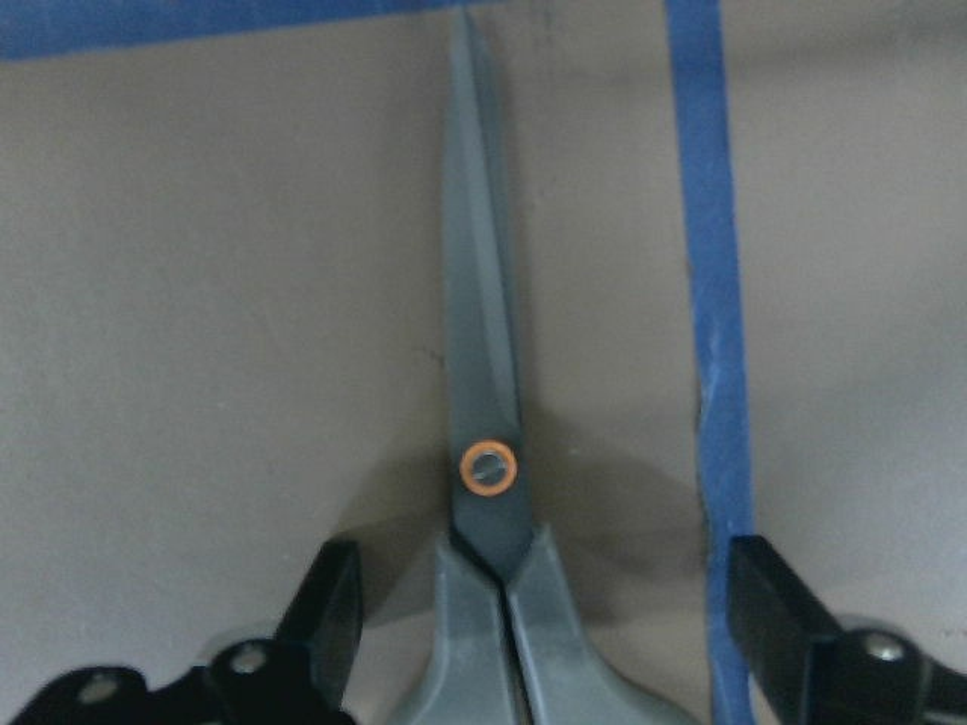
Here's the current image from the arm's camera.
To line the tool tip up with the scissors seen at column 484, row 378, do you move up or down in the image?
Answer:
Up.
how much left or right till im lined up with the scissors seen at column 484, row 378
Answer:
Left: 13 mm.
